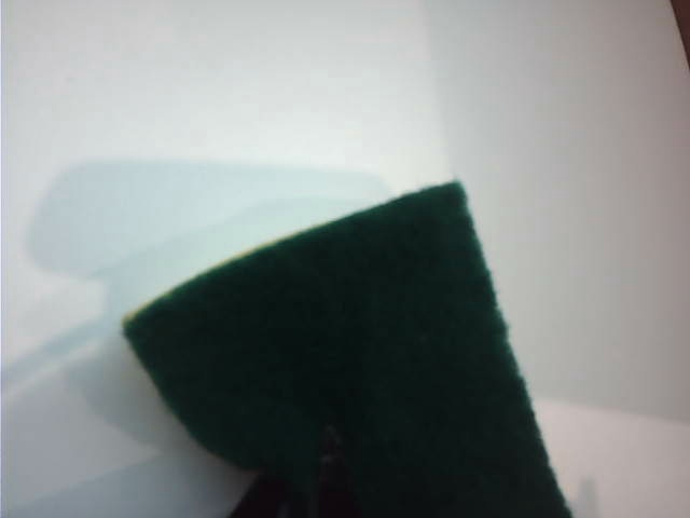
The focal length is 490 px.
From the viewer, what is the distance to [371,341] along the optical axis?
7.7cm

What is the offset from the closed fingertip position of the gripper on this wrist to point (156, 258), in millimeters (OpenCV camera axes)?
(-32, -38, 7)

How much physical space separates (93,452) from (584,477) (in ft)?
0.39

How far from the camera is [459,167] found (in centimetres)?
13.5

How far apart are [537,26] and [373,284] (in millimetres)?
126

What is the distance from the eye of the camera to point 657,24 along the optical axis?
0.18m

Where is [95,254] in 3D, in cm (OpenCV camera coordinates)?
(-5.1, -0.1, 9.8)

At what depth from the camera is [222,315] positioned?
0.07 m

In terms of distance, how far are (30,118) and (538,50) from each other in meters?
0.14

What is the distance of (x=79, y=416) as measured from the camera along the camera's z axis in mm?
92

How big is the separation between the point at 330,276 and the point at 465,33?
105 millimetres

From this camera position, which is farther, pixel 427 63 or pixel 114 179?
pixel 427 63

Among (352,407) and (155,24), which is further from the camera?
(155,24)

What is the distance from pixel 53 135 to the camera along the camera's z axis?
0.325 ft

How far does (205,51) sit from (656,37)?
16.2cm

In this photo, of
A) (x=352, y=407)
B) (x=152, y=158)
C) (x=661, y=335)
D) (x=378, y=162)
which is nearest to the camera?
(x=352, y=407)

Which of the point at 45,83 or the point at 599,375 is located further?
the point at 599,375

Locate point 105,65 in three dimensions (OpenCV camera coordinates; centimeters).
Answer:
(-5.3, -4.2, 10.5)

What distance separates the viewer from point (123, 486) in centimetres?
9.2

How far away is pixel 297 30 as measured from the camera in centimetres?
12.4

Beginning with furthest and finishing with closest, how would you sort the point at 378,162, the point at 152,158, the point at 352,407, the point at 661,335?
the point at 661,335
the point at 378,162
the point at 152,158
the point at 352,407

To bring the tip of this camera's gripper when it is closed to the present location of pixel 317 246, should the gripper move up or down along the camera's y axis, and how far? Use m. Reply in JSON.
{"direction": "up", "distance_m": 0.040}

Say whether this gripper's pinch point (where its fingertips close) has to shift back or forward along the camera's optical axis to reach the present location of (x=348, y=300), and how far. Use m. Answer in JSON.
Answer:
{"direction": "back", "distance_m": 0.019}

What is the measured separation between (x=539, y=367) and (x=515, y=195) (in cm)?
4.8

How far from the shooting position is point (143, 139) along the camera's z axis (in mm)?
105

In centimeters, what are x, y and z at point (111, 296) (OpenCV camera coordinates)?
(-4.8, 0.7, 9.7)

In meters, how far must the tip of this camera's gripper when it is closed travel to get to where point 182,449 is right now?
0.03
